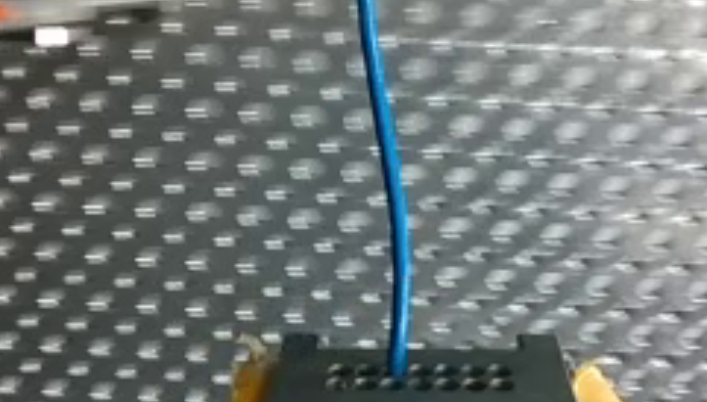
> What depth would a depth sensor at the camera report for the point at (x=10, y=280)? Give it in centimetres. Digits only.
36.5
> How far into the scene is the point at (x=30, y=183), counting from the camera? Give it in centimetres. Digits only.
35.4
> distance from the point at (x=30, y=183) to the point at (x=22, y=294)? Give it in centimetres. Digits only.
4.7
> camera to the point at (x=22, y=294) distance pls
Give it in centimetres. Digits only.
36.6
